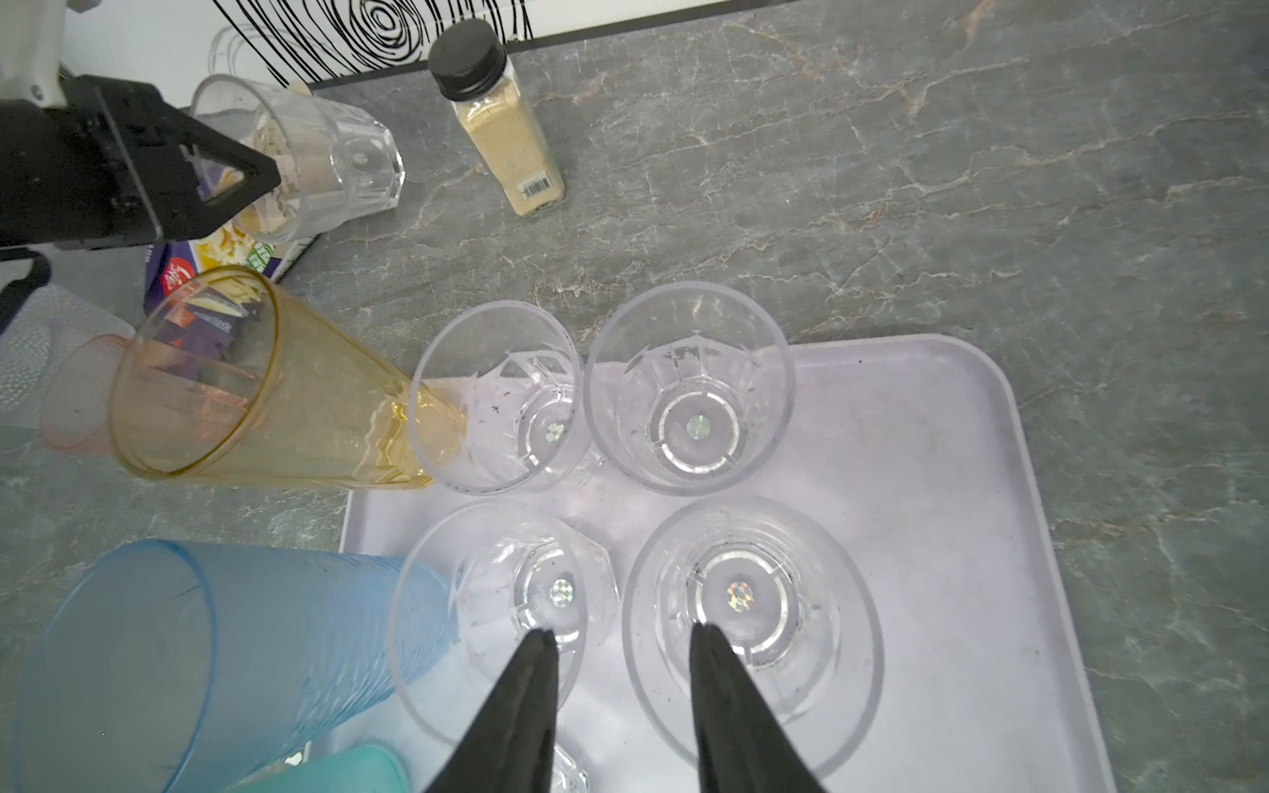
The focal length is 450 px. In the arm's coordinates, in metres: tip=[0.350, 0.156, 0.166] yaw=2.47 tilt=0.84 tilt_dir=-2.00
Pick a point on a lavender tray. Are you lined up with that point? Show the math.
Lavender tray: at (927, 481)
Going straight down, the gripper lands at: (692, 593)
Gap right in the picture ≈ 0.122 m
Gap up in the picture ≈ 0.049 m
Picture right, in the arm's axes = (cos(yaw), sin(yaw)) = (cos(2.47), sin(2.47)) = (-0.783, 0.622)
Picture up, in the arm's axes = (-sin(yaw), cos(yaw)) = (-0.622, -0.783)
Move = gap right × picture right + gap up × picture up = 0.122 × (-0.783, 0.622) + 0.049 × (-0.622, -0.783) = (-0.126, 0.038) m
Target = tip + move = (0.350, 0.156) + (-0.126, 0.038) = (0.224, 0.194) m
Length of the move = √((-0.126)² + 0.038²) = 0.132 m
Lined up (within 0.02 m)? 0.132 ≥ 0.02, so no
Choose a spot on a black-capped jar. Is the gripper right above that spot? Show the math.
Black-capped jar: at (504, 137)
Going straight down, the gripper lands at: (692, 593)
Gap right in the picture ≈ -0.093 m
Gap up in the picture ≈ 0.249 m
Picture right, in the arm's axes = (cos(yaw), sin(yaw)) = (cos(2.47), sin(2.47)) = (-0.783, 0.622)
Picture up, in the arm's axes = (-sin(yaw), cos(yaw)) = (-0.622, -0.783)
Move = gap right × picture right + gap up × picture up = -0.093 × (-0.783, 0.622) + 0.249 × (-0.622, -0.783) = (-0.082, -0.253) m
Target = tip + move = (0.350, 0.156) + (-0.082, -0.253) = (0.268, -0.097) m
Length of the move = √((-0.082)² + (-0.253)²) = 0.266 m
Lined up (within 0.02 m)? 0.266 ≥ 0.02, so no
